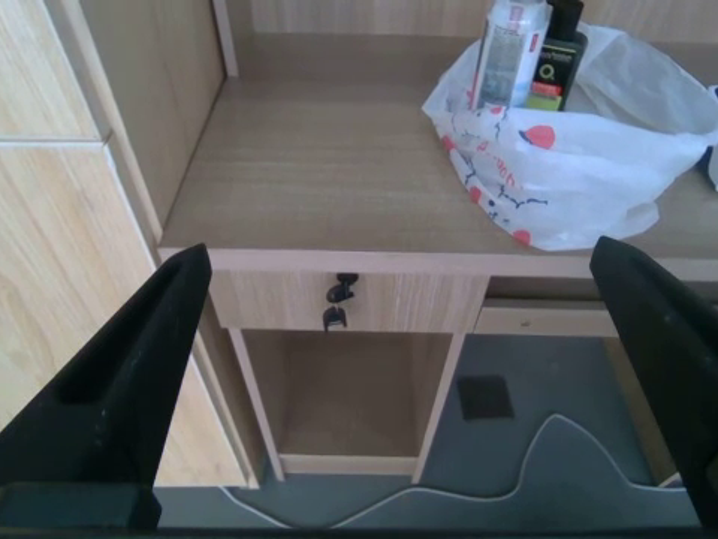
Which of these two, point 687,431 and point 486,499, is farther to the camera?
point 486,499

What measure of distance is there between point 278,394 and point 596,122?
2.215 feet

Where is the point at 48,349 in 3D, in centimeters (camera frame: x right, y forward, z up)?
(-38.2, 59.7, -9.9)

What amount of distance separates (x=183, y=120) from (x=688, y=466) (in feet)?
1.725

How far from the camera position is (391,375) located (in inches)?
40.15

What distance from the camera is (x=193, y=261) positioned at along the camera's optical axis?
126mm

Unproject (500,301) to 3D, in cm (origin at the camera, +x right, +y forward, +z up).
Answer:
(15.6, 54.6, -3.6)

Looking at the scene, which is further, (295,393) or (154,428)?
(295,393)

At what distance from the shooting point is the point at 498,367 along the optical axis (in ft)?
3.862

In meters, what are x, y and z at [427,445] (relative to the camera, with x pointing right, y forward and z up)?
(0.119, 0.855, -0.307)

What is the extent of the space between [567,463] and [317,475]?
1.741 ft

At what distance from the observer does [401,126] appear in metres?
0.597

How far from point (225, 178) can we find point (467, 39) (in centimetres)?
46.8

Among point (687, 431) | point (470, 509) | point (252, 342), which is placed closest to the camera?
point (687, 431)

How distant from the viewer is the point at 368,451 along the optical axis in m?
0.927

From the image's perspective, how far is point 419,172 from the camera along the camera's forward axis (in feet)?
1.768

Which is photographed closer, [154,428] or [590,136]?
[154,428]

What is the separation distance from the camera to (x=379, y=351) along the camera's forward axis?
3.454 feet

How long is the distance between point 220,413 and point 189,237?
13.92 inches

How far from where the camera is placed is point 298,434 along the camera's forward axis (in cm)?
93.8

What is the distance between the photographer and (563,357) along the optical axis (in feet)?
3.932

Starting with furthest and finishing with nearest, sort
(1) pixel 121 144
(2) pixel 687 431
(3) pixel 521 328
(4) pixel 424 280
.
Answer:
(3) pixel 521 328 > (4) pixel 424 280 > (1) pixel 121 144 > (2) pixel 687 431

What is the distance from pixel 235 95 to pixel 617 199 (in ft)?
1.522
